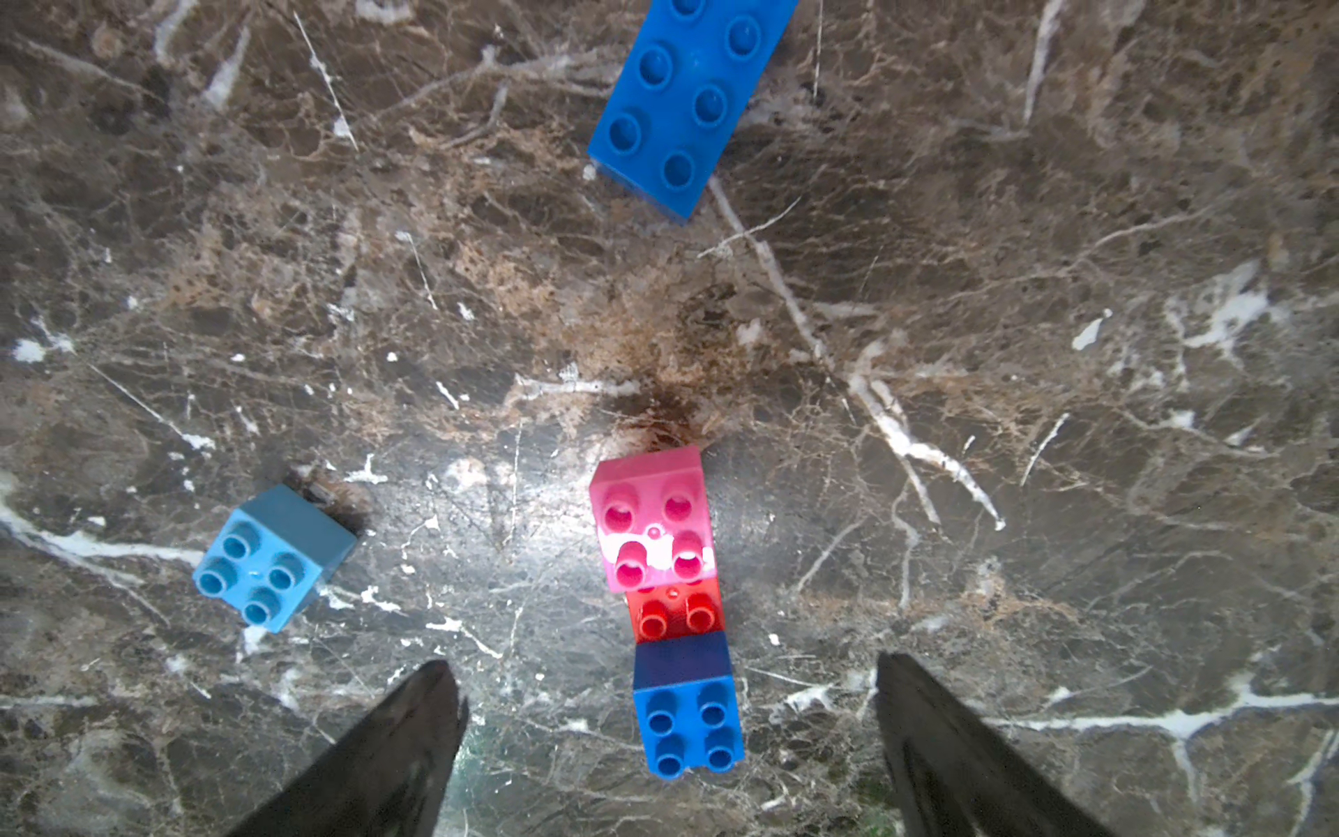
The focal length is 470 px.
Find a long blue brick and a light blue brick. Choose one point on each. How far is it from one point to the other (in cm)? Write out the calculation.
Long blue brick: pixel (687, 94), depth ≈ 12.1 cm
Light blue brick: pixel (271, 559), depth ≈ 15.4 cm
Offset in the image plane ≈ 18.2 cm
Depth offset = 15.4 − 12.1 = 3.3 cm
Total distance = √(offset in the image plane² + depth offset²) = √(18.2² + 3.3²) = 18.5 cm
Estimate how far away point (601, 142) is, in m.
0.124
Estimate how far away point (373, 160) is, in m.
0.142
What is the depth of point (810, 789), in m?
0.207
